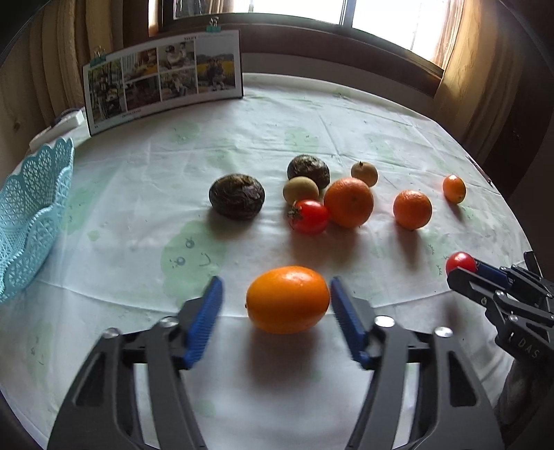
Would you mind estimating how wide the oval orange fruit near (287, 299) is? about 4.2 cm
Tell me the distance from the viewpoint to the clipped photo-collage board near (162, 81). about 25.9 cm
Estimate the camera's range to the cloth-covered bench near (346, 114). about 33.0 cm
